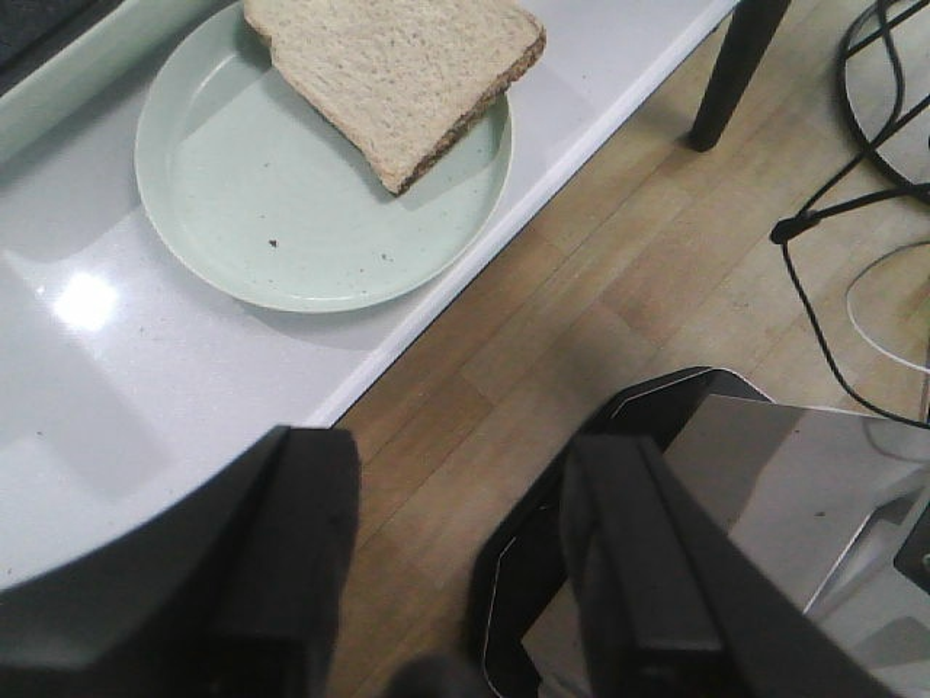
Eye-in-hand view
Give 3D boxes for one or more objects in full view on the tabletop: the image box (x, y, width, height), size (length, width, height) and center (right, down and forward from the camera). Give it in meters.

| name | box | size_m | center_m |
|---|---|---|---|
| light green plate | [135, 4, 377, 309] | [0.177, 0.139, 0.017] | [-0.077, -0.086, 0.354] |

